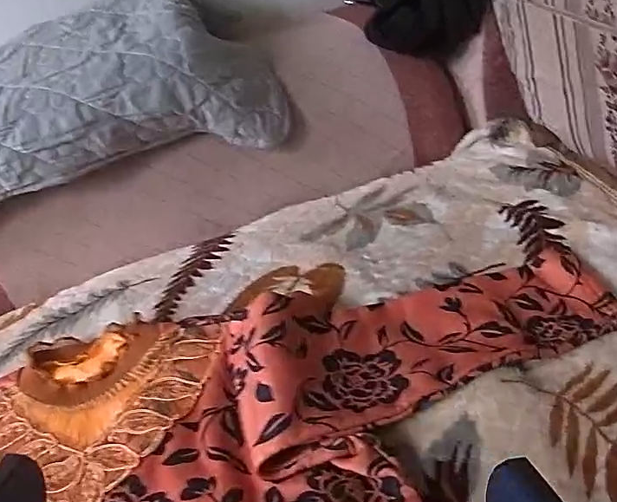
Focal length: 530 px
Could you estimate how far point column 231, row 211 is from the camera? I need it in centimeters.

71.8 centimeters

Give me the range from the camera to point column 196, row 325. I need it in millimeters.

510 millimeters

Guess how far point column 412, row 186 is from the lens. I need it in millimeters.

690 millimeters

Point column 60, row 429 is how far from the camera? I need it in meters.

0.425 meters

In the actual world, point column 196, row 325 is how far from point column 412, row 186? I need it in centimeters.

34.4 centimeters

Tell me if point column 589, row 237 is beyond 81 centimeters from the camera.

no

